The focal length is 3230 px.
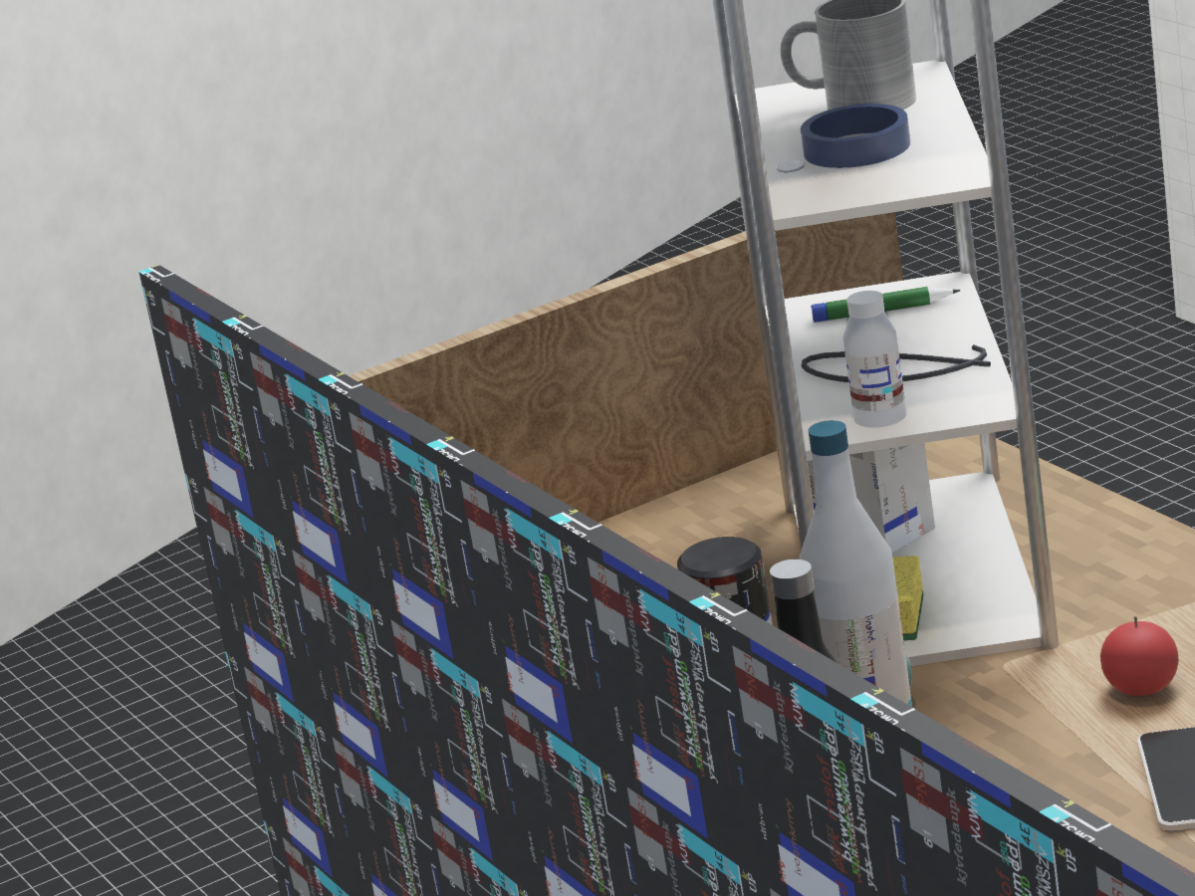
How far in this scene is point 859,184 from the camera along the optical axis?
2671 mm

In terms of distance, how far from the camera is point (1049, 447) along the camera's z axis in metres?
4.905

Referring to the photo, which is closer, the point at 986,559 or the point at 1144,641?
the point at 1144,641

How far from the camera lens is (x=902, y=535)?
2982 millimetres

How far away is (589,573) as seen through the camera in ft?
7.314

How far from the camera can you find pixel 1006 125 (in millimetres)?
6251

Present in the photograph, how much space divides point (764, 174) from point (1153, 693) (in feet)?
1.770

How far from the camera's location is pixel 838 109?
2.779 m

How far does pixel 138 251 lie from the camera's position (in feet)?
16.206

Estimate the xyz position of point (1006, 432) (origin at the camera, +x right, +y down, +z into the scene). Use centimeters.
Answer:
(63.0, -2.4, 497.7)

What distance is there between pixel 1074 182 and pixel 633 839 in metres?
3.773

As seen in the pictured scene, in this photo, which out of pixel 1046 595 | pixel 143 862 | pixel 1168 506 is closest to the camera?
pixel 1046 595

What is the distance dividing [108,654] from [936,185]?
2.394 metres

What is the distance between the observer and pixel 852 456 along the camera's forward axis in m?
2.956

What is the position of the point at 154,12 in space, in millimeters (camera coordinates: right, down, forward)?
(-670, -660, 4893)

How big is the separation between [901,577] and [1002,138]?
44.0cm

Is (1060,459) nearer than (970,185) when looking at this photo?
No
